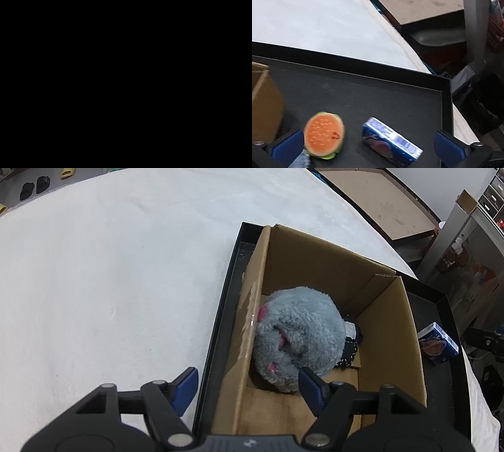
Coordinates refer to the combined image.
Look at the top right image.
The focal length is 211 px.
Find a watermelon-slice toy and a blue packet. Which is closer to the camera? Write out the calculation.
Watermelon-slice toy: at (324, 130), depth ≈ 25.0 cm
Blue packet: at (390, 142), depth ≈ 22.7 cm
Depths: 22.7 < 25.0
Answer: blue packet
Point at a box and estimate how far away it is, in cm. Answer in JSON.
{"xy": [255, 98], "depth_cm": 18.9}
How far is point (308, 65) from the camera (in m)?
0.346
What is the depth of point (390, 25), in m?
0.435
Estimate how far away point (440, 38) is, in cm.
49.1
